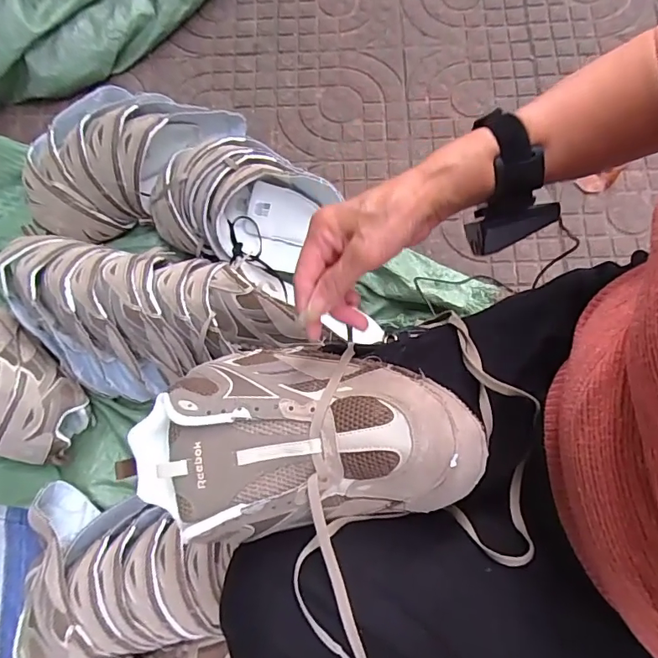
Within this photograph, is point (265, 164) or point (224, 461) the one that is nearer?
point (224, 461)

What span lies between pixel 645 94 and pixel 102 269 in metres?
0.618

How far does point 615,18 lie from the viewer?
917mm

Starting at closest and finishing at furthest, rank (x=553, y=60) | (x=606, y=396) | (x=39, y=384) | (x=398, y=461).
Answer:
(x=606, y=396), (x=398, y=461), (x=39, y=384), (x=553, y=60)

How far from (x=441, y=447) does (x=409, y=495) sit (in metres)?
0.052

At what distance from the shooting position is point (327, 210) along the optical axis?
34.5 centimetres

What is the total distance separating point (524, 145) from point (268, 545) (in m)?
0.356

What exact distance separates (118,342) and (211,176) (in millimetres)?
267

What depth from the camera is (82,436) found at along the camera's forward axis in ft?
2.349

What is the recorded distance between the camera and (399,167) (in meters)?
0.863

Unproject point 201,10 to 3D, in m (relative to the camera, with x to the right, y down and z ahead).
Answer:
(-0.245, -0.609, 0.901)

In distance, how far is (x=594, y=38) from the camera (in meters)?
0.915

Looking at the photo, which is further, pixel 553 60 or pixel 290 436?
pixel 553 60

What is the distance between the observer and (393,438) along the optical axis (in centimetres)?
33.4

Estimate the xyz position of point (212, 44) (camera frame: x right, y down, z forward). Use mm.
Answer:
(-223, -545, 904)

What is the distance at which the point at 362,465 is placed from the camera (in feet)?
1.138

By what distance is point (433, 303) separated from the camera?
2.404 feet

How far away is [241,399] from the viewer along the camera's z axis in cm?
36.3

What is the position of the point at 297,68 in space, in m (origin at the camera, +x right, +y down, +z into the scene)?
(-0.060, -0.497, 0.899)

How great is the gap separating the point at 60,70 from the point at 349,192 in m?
0.542

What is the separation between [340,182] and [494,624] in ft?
2.305

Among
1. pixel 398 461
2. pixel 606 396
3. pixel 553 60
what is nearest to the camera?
pixel 606 396

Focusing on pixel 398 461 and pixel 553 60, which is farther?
pixel 553 60
